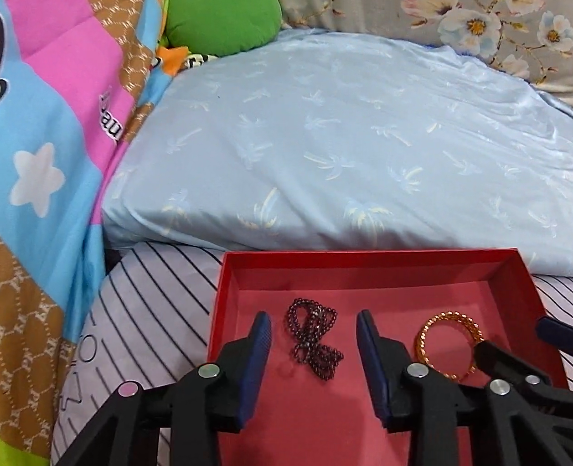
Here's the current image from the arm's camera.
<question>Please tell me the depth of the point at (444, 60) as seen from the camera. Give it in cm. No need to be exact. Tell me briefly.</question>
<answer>Approximately 61 cm.</answer>
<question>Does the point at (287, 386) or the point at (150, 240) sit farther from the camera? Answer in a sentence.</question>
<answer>The farther one is the point at (150, 240).</answer>
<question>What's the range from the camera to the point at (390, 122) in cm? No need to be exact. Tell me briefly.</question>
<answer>33 cm or so.</answer>
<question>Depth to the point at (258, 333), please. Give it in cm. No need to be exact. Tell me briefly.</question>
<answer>Somewhere near 10 cm.</answer>
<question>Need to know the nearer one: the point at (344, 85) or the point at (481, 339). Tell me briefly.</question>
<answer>Looks like the point at (481, 339).</answer>
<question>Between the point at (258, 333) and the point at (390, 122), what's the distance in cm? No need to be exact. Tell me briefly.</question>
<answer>Roughly 33 cm.</answer>
